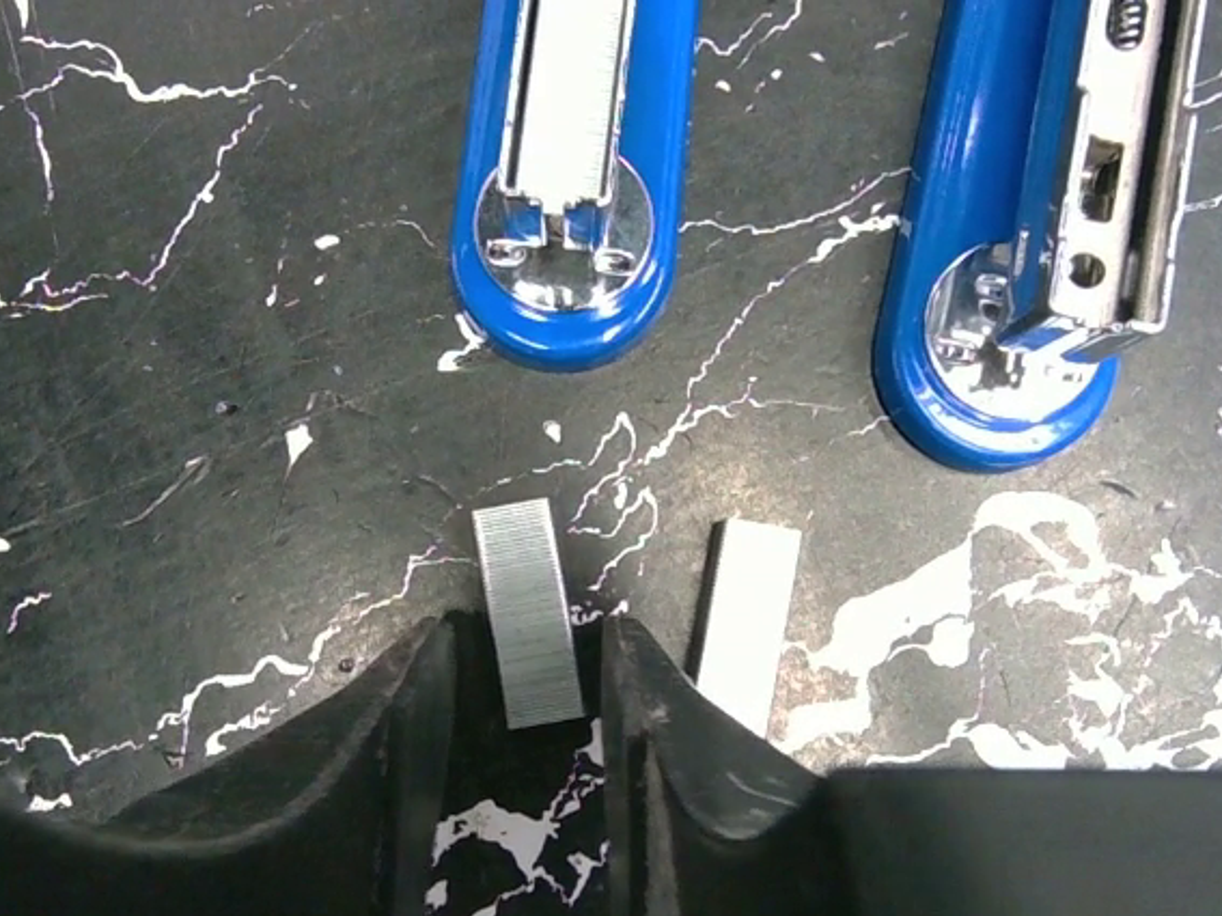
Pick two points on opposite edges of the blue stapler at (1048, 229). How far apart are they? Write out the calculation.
Real span ≈ 4.2 cm
Edges: (903, 209), (1174, 247)
Span in the image = √((1174 − 903)² + (247 − 209)²) = 274 px
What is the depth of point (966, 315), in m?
0.147
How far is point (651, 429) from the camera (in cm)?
15.6
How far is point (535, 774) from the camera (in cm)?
15.3
